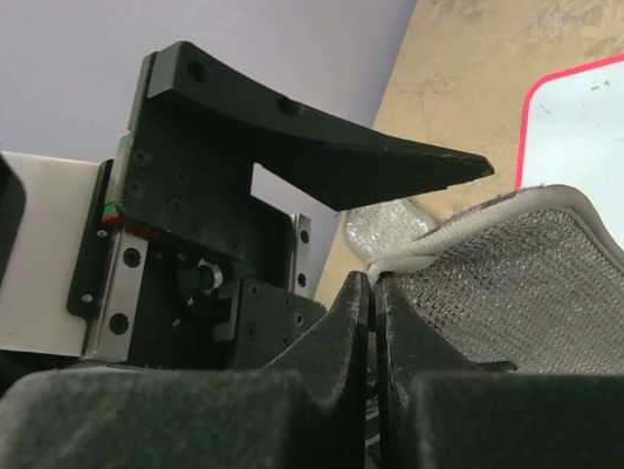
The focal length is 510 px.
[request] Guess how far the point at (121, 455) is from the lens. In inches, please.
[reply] 1.3 in
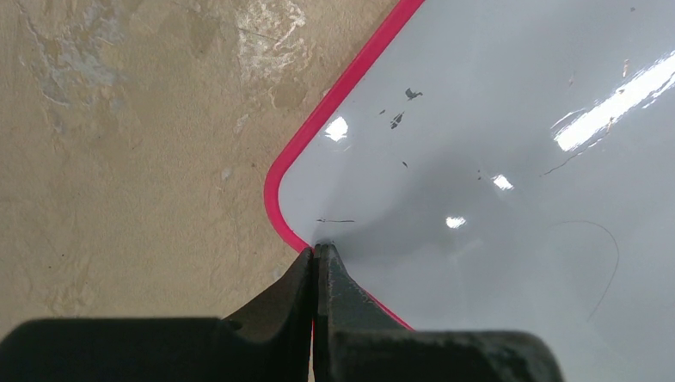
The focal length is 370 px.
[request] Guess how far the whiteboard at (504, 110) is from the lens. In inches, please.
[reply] 4.7 in
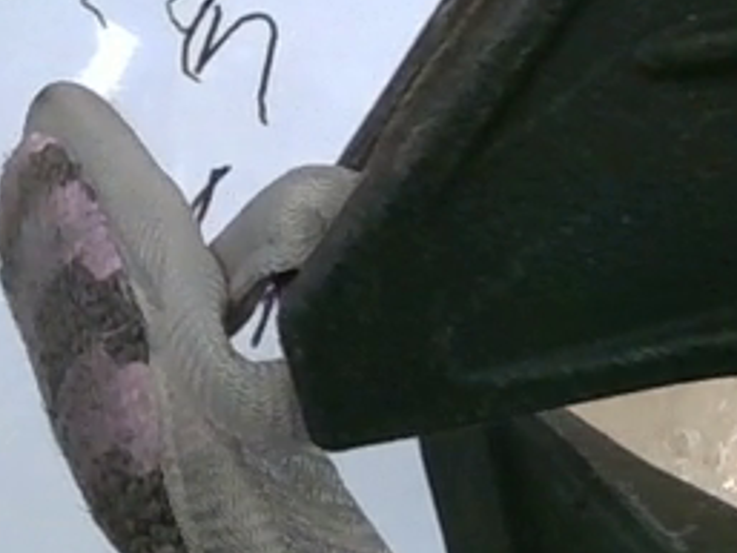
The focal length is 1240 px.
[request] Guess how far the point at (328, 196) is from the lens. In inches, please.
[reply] 3.8 in
